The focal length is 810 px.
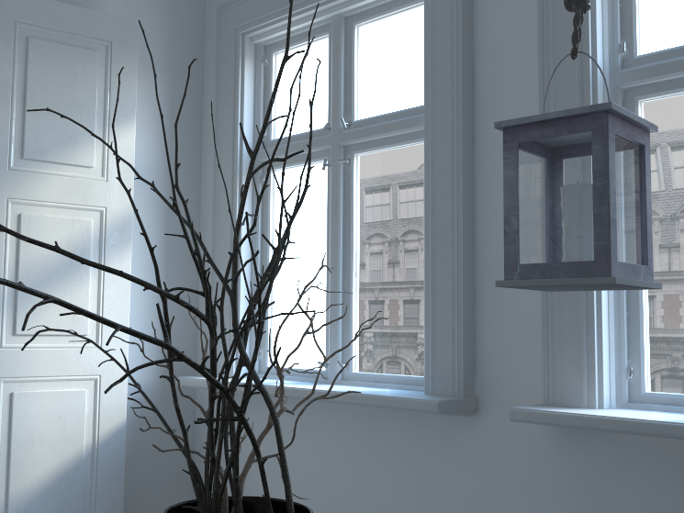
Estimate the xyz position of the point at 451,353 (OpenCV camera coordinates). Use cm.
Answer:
(38, 34, 286)

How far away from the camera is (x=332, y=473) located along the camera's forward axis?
3290 mm

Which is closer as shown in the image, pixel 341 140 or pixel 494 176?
pixel 494 176

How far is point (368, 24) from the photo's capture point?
3434mm

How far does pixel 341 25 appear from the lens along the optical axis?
3477 millimetres

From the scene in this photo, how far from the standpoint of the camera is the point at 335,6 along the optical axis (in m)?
3.46

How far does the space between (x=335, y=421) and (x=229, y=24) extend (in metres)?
1.93

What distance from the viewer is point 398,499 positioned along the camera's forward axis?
3054 mm

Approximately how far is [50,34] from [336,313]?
1.68 m

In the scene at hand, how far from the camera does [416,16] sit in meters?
3.26

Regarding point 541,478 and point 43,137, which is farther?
point 43,137

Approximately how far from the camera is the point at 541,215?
5.00ft

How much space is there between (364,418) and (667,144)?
1.48 meters

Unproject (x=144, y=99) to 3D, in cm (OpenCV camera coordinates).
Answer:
(-94, -74, 382)

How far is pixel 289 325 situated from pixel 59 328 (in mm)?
988

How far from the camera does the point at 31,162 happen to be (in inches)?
130

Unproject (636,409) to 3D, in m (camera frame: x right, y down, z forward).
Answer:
(0.88, 0.46, 2.50)

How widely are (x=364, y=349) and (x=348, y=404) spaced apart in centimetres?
40

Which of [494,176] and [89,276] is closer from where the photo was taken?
[494,176]

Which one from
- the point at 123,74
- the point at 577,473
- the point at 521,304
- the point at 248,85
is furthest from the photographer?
the point at 248,85

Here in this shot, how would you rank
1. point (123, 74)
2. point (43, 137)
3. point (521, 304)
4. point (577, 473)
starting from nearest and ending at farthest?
point (577, 473) < point (521, 304) < point (43, 137) < point (123, 74)

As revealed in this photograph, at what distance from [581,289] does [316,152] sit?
2091mm

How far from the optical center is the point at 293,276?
3.64 m
